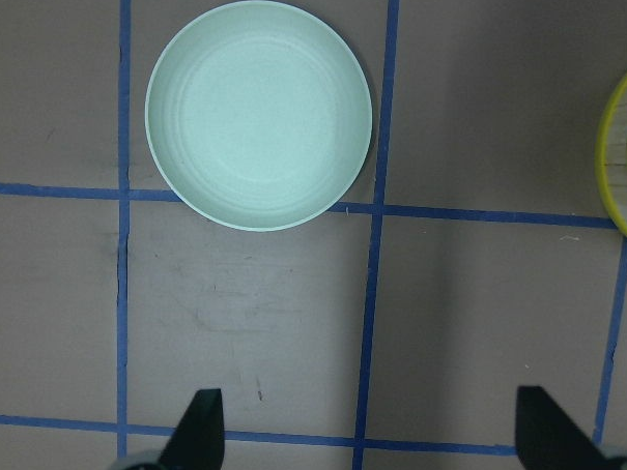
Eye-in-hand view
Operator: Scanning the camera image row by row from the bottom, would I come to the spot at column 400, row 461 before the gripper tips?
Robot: yes
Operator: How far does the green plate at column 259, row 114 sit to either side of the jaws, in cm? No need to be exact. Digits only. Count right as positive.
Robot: -8
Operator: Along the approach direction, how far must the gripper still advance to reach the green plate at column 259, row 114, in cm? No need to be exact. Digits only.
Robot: 30
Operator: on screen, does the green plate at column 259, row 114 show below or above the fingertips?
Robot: above
